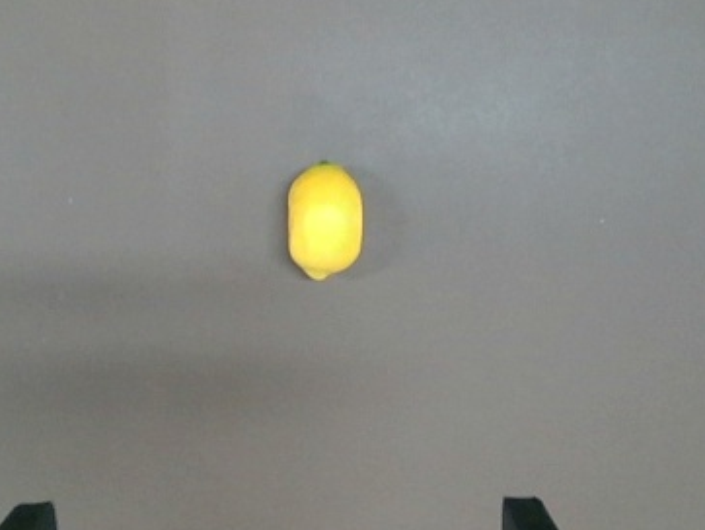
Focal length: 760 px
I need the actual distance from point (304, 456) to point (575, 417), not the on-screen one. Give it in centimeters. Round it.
About 23 cm, straight-line.
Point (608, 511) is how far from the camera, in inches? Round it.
Roughly 26 in.
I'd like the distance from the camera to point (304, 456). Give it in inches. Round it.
Depth: 26 in.
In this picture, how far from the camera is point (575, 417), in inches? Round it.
Estimated at 26 in.
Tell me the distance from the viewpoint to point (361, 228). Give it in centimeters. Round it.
58 cm.
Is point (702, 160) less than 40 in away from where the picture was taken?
yes
